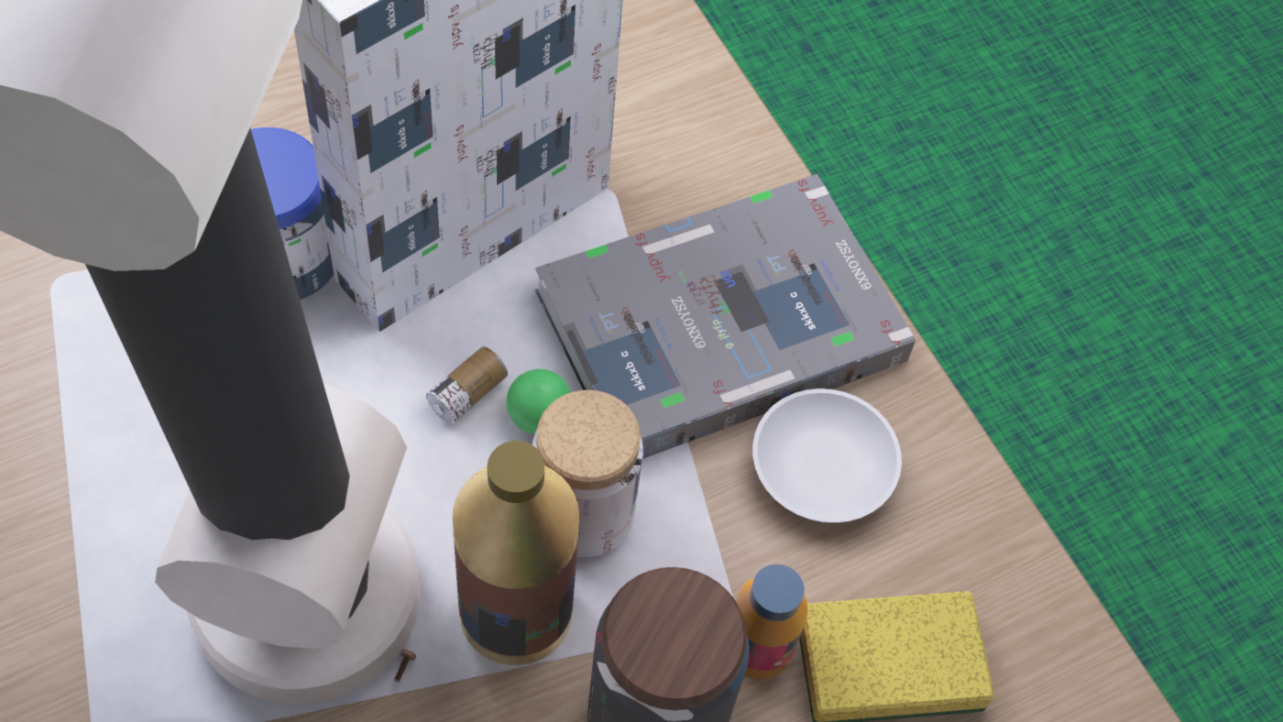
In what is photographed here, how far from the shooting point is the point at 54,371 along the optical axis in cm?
114.2

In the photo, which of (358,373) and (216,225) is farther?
(358,373)

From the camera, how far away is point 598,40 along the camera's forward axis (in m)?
1.088

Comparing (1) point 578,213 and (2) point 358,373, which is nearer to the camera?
(2) point 358,373

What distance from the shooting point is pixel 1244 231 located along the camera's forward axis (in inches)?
89.33

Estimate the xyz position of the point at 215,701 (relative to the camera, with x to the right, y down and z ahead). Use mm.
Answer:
(-253, 202, 1036)

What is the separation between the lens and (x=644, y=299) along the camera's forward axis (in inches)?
45.83

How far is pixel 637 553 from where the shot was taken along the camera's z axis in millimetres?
1101

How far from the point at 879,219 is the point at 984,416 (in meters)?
0.304

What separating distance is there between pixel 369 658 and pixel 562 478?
16.7cm

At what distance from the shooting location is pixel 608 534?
1.071 meters

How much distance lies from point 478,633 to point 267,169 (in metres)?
0.327

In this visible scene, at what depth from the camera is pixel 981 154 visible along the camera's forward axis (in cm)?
230.6

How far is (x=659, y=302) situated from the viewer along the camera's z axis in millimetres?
1163

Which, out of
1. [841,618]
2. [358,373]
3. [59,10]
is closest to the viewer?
[59,10]

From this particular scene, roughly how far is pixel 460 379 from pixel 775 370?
20.6cm

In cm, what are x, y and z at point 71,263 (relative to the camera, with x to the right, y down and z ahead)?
(-38.7, -6.6, 118.4)
